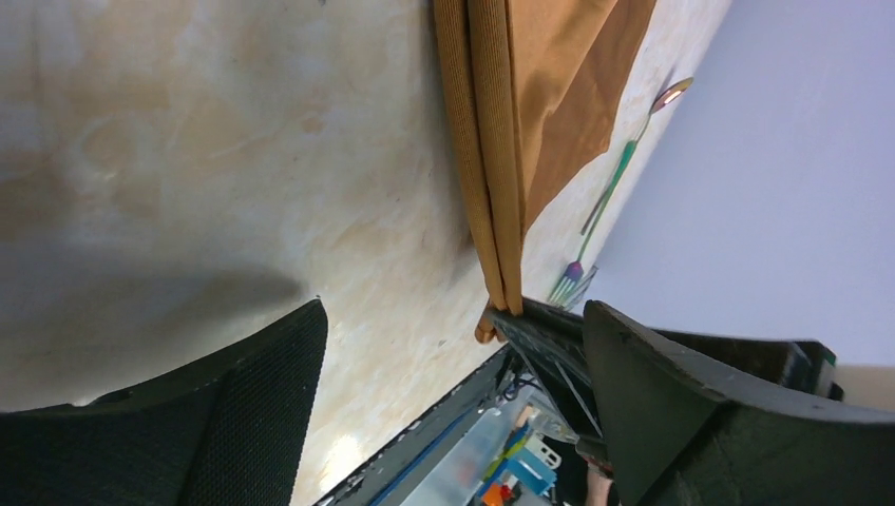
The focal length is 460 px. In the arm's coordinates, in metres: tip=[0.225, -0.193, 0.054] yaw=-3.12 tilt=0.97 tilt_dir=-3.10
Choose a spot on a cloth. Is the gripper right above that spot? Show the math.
Cloth: at (535, 57)
Going straight down, the gripper lands at: (358, 255)
Error right in the picture ≈ 0.109 m
Error up in the picture ≈ 0.034 m
Picture right, in the arm's axes = (cos(yaw), sin(yaw)) = (cos(-3.12), sin(-3.12)) = (-1.000, -0.022)
Picture up, in the arm's axes = (-sin(yaw), cos(yaw)) = (0.022, -1.000)
Move = error right × picture right + error up × picture up = 0.109 × (-1.000, -0.022) + 0.034 × (0.022, -1.000) = (-0.108, -0.036) m
Target = tip + move = (0.225, -0.193) + (-0.108, -0.036) = (0.117, -0.229) m
Distance to move = √((-0.108)² + (-0.036)²) = 0.114 m
Lined up (within 0.02 m)? 0.114 ≥ 0.02, so no
